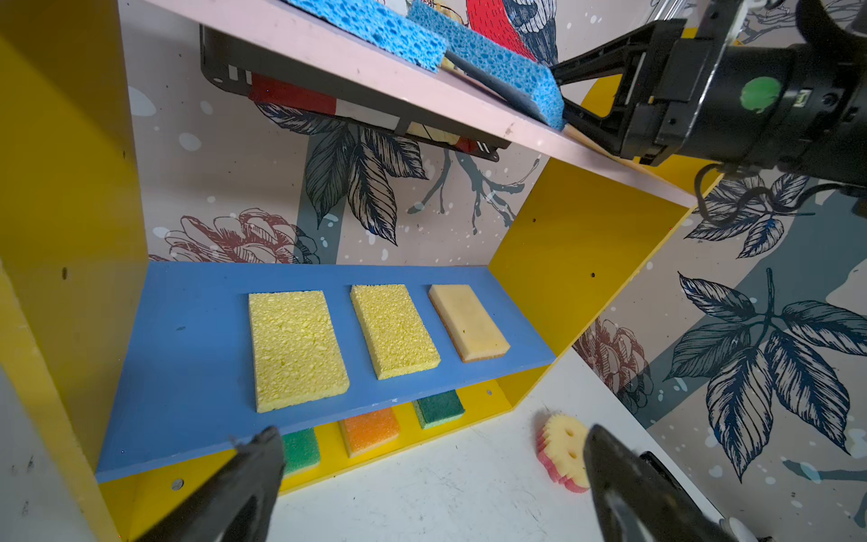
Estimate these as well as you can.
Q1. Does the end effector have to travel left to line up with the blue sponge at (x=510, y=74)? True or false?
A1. False.

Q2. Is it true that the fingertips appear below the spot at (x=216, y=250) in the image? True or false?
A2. True.

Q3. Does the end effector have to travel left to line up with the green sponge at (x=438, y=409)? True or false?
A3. False.

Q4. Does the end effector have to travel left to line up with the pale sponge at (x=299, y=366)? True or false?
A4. True.

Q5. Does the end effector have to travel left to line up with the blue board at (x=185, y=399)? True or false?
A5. True.

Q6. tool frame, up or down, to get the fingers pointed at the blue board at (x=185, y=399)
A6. Down.

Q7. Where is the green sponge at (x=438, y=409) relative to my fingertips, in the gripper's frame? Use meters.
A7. Right 0.014 m; down 0.296 m; forward 0.254 m.

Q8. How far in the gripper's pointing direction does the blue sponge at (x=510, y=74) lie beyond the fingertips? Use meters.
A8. 0.157 m.

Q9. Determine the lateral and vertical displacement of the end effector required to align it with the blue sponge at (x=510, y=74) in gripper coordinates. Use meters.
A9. Right 0.052 m; up 0.102 m.

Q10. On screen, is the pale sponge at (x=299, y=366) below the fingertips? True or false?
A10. False.

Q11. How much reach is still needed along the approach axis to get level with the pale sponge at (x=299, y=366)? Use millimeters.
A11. 152 mm.

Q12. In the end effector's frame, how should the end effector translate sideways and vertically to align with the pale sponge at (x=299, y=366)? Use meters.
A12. Left 0.119 m; down 0.117 m.

